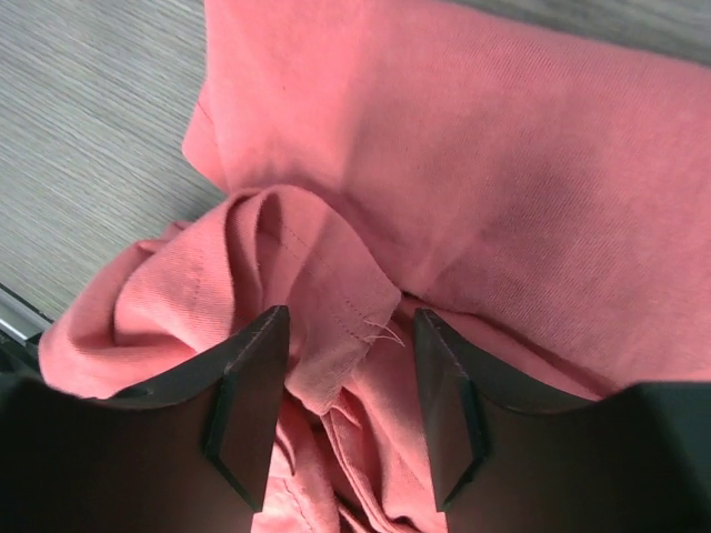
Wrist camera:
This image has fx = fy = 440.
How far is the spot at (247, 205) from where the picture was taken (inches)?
About 5.5in from the camera.
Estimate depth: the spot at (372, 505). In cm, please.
About 15.9cm.
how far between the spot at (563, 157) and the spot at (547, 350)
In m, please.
The distance is about 0.055m.
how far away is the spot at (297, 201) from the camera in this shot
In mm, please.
It's roughly 143mm from the lens.
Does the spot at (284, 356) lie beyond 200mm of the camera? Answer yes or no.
no
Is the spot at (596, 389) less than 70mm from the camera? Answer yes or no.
no
